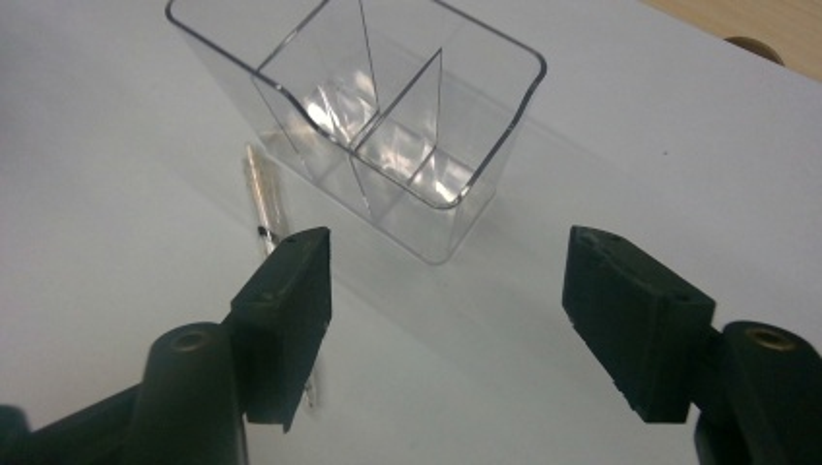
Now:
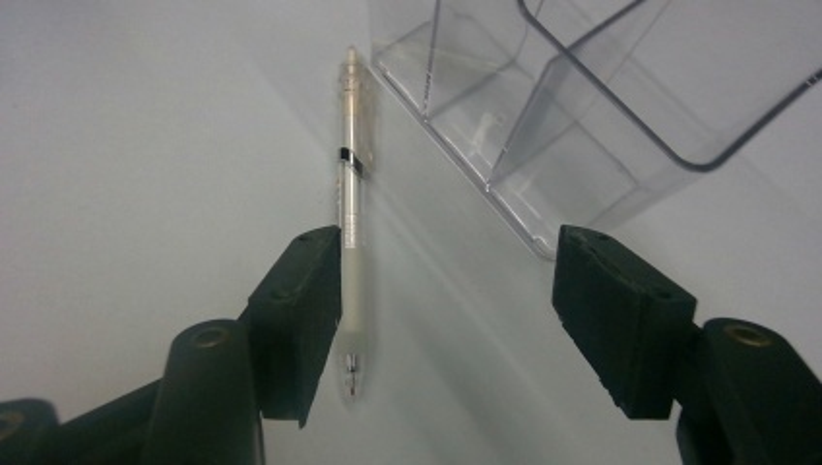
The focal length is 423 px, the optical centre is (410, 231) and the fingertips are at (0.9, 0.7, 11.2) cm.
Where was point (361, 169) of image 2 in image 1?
[277, 238]
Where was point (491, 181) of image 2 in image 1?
[376, 219]
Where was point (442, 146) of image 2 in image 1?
[335, 199]
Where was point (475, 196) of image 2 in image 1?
[370, 232]
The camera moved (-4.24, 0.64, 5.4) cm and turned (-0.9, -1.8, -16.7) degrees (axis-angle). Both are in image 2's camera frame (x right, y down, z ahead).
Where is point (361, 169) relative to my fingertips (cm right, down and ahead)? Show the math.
Match in image 1: (277, 238)
Lens distortion: small
Corrected for the turn = (277, 238) rotated by (0.9, 1.8, 16.7) degrees = (296, 195)
Shift in x = 296 − 361 = -65 px
Pixels from centre = 296 − 410 = -114 px
Depth = (focal length × move right − pixels from centre × move ahead) ÷ shift = (423 × (-4.24) − (-114) × 5.4) ÷ (-65) = (-1793.52 − (-615.6)) ÷ (-65) = -1177.92 ÷ (-65) = 18.1 cm
Right of the camera = (x − centre x) × depth ÷ focal length = (361 − 410) × 18.1 ÷ 423 = -2.1 cm
Down from the camera = (y − centre y) × depth ÷ focal length = (169 − 231) × 18.1 ÷ 423 = -2.7 cm
Offset = (right, down, depth) − fingertips = (-2.1, -2.7, 18.1) − (0.9, 0.7, 11.2) = (-3.0, -3.4, 6.9) cm
Is that point where the fingertips would close? no
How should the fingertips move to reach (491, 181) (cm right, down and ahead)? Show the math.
Match in image 1: (376, 219)
Lens distortion: small
Corrected for the turn = (376, 219) rotated by (0.9, 1.8, 16.7) degrees = (395, 205)
Shift in x = 395 − 491 = -96 px
Pixels from centre = 395 − 410 = -15 px
Depth = (focal length × move right − pixels from centre × move ahead) ÷ shift = (423 × (-4.24) − (-15) × 5.4) ÷ (-96) = (-1793.52 − (-81)) ÷ (-96) = -1712.52 ÷ (-96) = 17.8 cm
Right of the camera = (x − centre x) × depth ÷ focal length = (491 − 410) × 17.8 ÷ 423 = 3.4 cm
Down from the camera = (y − centre y) × depth ÷ focal length = (181 − 231) × 17.8 ÷ 423 = -2.1 cm
Offset = (right, down, depth) − fingertips = (3.4, -2.1, 17.8) − (0.9, 0.7, 11.2) = (2.5, -2.8, 6.6) cm
Is that point where the fingertips would close? no
